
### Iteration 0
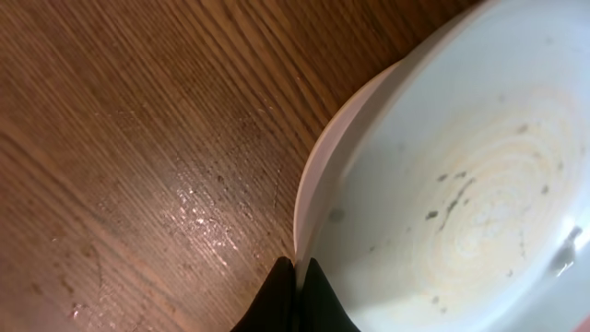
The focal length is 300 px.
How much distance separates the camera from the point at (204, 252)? Approximately 18.9 cm.
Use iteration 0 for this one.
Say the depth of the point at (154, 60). Looks like 16.0 cm.
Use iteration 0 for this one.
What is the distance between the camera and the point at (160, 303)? 20.2 cm.

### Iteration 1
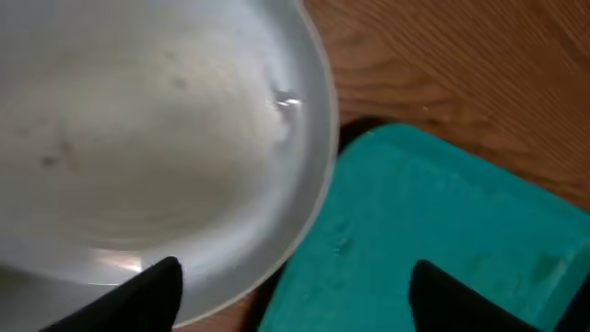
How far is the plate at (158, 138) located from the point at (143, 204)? approx 3.5 cm

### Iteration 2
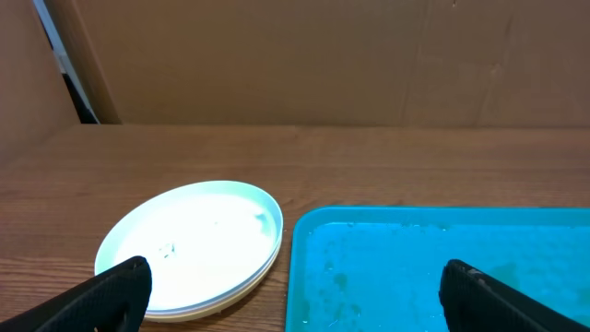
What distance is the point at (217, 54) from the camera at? I'd estimate 56.5 cm.
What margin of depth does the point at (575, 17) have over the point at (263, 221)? By about 13.8 cm.
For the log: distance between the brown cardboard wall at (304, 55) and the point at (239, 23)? roughly 12.8 cm
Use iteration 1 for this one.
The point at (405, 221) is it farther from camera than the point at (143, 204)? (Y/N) Y
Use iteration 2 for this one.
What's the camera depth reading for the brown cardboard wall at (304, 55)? The camera is 54.4 cm from the brown cardboard wall at (304, 55).
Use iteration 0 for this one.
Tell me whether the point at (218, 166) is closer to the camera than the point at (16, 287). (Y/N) Y
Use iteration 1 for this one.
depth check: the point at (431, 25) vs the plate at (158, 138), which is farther The point at (431, 25).
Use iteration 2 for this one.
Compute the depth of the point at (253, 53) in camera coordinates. Roughly 55.4 cm from the viewpoint.
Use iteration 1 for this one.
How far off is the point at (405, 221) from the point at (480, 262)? Just about 12.7 cm.
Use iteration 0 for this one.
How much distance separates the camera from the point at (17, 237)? Its depth is about 19.5 cm.
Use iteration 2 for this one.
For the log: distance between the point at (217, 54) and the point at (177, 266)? The distance is about 41.3 cm.
